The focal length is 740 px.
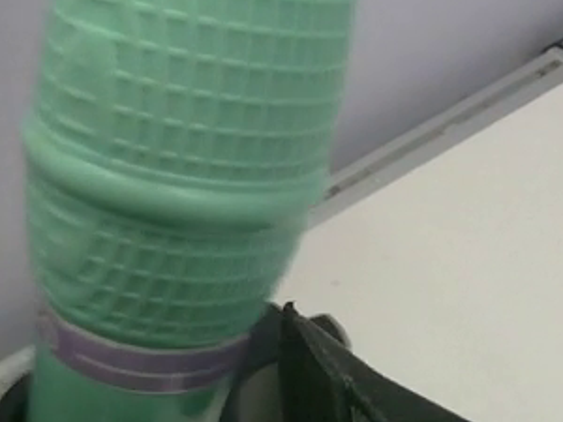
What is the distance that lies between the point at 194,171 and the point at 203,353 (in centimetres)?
3.3

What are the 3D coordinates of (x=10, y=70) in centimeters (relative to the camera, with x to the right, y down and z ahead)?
(-14.6, -7.6, 38.3)

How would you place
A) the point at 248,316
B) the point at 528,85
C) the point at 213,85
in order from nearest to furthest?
the point at 213,85 → the point at 248,316 → the point at 528,85

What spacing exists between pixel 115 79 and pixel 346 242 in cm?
46.6

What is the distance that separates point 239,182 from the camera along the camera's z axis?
3.88 inches

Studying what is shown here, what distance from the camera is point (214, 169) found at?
3.80 inches

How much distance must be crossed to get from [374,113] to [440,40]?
74 millimetres

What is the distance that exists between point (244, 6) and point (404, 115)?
0.572m

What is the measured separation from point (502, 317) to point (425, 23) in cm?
22.7

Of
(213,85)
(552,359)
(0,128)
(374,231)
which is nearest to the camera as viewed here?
(213,85)

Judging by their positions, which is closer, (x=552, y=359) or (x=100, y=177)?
(x=100, y=177)

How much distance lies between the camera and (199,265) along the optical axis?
10.3cm

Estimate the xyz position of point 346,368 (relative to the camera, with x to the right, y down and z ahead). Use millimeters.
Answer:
(10, 24, 115)

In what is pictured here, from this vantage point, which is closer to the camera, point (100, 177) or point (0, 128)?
point (100, 177)

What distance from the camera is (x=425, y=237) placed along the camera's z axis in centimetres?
55.2

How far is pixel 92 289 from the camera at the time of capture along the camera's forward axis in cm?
10.4

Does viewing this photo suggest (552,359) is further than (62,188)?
Yes

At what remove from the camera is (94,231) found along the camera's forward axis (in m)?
0.099

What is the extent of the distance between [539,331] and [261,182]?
17.60 inches

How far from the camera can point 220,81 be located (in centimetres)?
9.2

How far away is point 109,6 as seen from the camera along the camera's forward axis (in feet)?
0.291

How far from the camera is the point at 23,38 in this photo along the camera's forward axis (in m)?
0.376

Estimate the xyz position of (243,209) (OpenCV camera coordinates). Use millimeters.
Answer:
(-5, 0, 99)
